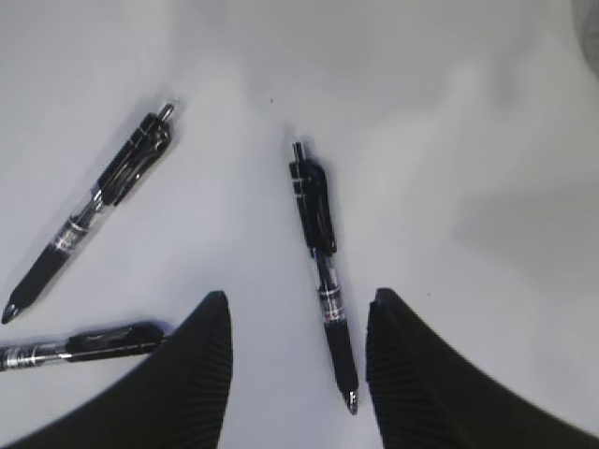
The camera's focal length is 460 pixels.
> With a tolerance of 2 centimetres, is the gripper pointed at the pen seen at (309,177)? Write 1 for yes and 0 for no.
1
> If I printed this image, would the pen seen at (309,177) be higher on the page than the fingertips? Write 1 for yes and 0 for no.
1.
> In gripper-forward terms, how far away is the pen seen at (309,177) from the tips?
That'd be 9.8 centimetres.
